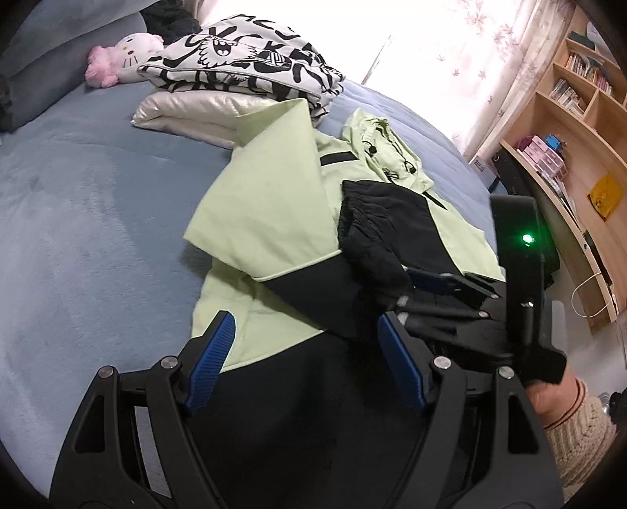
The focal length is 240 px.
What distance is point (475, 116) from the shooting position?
1.137 m

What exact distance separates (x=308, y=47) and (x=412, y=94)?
118.0 cm

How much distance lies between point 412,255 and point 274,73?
12.38 inches

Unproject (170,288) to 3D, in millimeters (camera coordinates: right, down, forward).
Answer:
(-108, 30, 166)

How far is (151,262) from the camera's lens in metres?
0.171

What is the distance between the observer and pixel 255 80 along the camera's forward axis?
260mm

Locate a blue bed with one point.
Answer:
[86, 219]

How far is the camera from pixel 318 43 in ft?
3.222

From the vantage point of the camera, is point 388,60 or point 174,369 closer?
point 174,369

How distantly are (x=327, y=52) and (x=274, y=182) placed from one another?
1334mm

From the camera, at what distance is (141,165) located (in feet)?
0.751

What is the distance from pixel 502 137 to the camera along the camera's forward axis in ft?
3.610

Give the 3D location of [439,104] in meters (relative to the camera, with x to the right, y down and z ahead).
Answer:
(0.818, -0.924, 1.168)

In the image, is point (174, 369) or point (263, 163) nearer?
point (174, 369)

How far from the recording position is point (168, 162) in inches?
9.83

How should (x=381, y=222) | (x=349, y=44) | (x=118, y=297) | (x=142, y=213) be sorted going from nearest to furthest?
(x=118, y=297) < (x=142, y=213) < (x=381, y=222) < (x=349, y=44)

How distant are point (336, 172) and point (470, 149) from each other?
5.112 ft

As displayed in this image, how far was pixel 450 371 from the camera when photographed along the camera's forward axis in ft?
0.215
